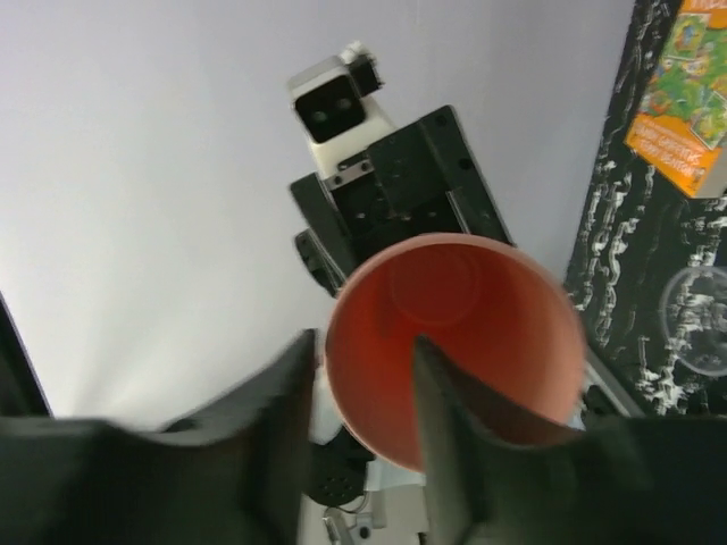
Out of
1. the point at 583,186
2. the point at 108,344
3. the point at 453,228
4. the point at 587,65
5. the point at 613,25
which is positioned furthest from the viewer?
the point at 108,344

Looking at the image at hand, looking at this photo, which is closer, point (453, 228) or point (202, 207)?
point (453, 228)

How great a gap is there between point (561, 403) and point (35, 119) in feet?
2.376

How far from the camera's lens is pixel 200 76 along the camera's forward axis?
0.582 metres

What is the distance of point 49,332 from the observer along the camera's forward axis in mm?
769

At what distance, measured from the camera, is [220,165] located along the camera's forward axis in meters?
0.644

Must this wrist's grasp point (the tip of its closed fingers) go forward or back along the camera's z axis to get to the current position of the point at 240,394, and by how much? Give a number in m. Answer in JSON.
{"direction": "back", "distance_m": 0.060}

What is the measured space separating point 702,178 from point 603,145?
0.207 metres

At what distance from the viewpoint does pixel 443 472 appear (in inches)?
4.21

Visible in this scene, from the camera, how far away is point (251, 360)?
83.7 centimetres

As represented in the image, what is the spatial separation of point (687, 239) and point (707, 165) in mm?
88

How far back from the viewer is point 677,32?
433mm

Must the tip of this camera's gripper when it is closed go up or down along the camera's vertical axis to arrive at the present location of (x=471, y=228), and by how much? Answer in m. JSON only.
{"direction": "up", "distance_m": 0.046}

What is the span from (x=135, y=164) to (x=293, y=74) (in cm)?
26.1

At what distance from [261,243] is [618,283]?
0.520m

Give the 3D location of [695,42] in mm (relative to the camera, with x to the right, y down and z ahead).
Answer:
(306, -219, 411)

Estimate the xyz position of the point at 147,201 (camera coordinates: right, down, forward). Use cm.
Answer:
(-33.1, -11.4, 66.2)

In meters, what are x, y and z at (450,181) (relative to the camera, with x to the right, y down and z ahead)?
(0.048, -0.056, 0.261)

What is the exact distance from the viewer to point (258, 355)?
0.833 m

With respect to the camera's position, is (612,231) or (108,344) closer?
(612,231)

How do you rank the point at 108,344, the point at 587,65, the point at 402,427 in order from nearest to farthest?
the point at 402,427, the point at 587,65, the point at 108,344

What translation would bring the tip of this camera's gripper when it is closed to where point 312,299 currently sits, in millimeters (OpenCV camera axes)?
(-94, 18, 625)

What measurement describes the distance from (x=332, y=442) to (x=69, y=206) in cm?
52.6

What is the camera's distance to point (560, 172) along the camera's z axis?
68.3cm

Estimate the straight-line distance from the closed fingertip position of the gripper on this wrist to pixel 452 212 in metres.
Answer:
0.172

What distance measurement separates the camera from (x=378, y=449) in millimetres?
157
